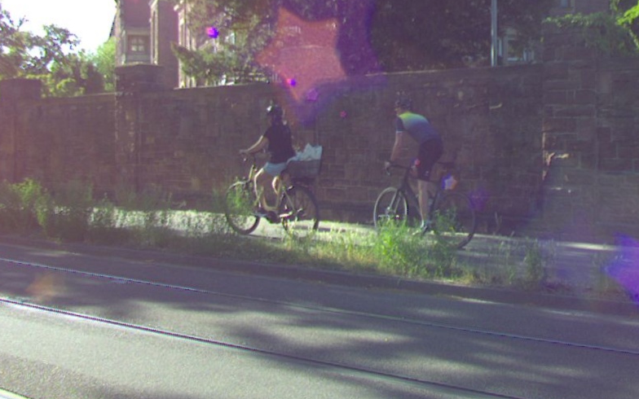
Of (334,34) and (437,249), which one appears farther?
(334,34)

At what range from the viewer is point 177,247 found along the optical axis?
35.4ft

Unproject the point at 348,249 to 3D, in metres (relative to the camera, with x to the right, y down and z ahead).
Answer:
(0.34, 0.53, 9.06)

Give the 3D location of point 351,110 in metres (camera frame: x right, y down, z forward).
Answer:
(0.52, -1.36, 12.71)

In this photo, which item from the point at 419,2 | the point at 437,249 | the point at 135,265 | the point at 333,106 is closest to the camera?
the point at 437,249

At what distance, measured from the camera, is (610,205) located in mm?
10045

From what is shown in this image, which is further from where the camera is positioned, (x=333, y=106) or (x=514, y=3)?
(x=514, y=3)

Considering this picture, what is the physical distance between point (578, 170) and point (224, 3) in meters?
11.9

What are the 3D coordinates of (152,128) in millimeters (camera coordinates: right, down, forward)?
(-3261, -1390, 16174)

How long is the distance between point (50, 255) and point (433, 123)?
557 centimetres

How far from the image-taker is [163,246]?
10.9 m

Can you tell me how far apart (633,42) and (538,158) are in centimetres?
193

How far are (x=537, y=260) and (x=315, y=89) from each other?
18.0ft

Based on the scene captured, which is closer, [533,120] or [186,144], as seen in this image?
[533,120]

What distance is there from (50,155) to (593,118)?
12.9 metres

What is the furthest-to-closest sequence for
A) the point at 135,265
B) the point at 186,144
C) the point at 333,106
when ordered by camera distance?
1. the point at 186,144
2. the point at 333,106
3. the point at 135,265

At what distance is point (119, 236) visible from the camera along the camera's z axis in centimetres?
1151

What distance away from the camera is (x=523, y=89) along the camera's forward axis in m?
10.7

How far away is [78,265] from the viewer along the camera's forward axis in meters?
10.5

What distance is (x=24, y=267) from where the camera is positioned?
10.6 m

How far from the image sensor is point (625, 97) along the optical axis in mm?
9760

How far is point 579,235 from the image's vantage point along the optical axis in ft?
33.5

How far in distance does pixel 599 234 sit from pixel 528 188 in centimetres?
114
